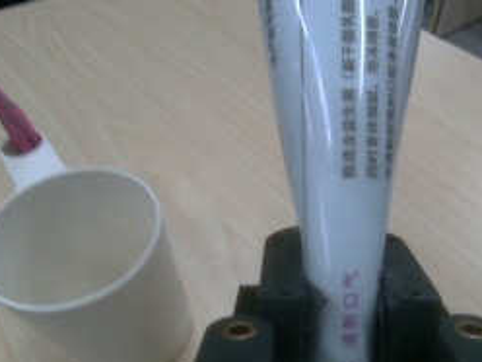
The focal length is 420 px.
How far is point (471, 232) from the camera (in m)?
0.307
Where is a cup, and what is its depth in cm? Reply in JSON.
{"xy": [74, 267], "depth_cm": 23.2}
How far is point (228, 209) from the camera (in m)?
0.314
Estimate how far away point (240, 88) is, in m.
0.404
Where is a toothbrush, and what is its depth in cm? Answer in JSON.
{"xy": [14, 123], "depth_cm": 20.4}
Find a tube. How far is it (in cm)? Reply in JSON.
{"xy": [323, 72], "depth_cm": 7.2}
